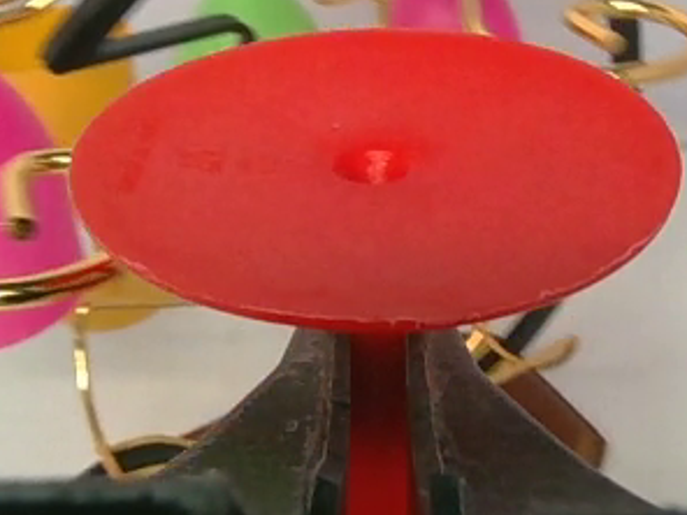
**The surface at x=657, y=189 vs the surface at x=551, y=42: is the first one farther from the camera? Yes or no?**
no

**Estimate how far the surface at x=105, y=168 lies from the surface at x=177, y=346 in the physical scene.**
Roughly 41.5 centimetres in a straight line.

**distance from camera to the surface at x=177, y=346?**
Approximately 51.6 centimetres.

